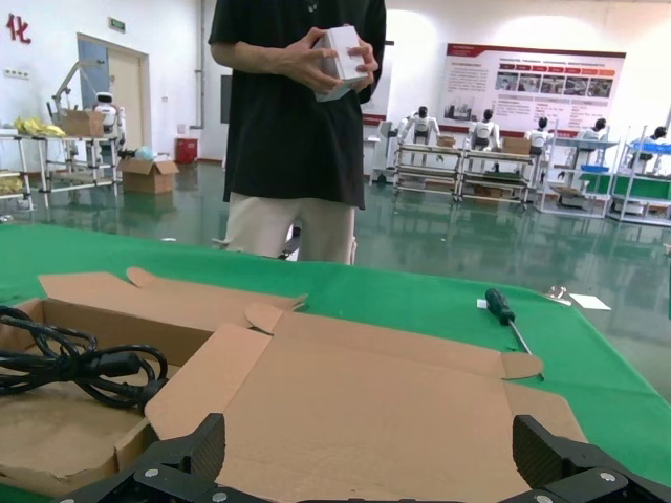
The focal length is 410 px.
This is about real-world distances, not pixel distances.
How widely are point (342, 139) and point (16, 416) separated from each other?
77.7 cm

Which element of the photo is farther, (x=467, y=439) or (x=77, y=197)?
(x=77, y=197)

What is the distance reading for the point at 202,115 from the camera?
6.70m

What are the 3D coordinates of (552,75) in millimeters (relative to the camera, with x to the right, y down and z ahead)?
(3108, -2585, 5900)

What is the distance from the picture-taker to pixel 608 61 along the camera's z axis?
5750 millimetres

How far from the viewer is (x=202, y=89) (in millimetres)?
6591

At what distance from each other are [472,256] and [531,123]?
3.61 meters

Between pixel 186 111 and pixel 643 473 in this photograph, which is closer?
pixel 643 473

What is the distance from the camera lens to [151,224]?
370.7cm

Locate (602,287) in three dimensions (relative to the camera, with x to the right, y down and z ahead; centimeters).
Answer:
(202.5, 25.8, 311.6)

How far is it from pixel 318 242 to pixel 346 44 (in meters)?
0.46

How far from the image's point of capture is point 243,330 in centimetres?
40.8

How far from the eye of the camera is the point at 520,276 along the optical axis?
3.19m

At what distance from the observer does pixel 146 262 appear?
2.476 feet

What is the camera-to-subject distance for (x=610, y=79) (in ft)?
19.00

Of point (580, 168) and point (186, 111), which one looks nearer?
point (580, 168)

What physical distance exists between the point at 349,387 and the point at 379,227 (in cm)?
386.4

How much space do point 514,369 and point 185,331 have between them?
0.35m

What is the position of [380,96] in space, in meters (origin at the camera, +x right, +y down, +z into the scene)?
(0.654, -2.429, 6.335)

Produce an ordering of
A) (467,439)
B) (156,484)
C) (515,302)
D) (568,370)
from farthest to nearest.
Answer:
1. (515,302)
2. (568,370)
3. (467,439)
4. (156,484)

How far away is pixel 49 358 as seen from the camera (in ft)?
1.24

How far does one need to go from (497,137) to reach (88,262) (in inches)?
242.24

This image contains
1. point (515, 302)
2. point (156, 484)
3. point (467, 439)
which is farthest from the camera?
point (515, 302)
